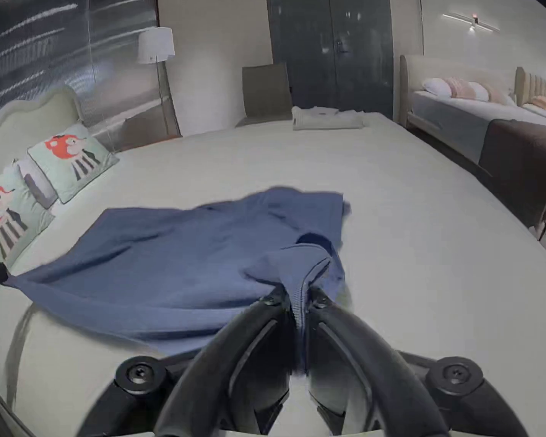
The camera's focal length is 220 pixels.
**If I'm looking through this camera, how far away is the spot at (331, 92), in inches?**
86.7 in

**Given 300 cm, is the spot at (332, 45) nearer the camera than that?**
yes

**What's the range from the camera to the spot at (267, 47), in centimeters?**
194.0 cm

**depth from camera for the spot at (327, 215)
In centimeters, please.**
35.0 cm

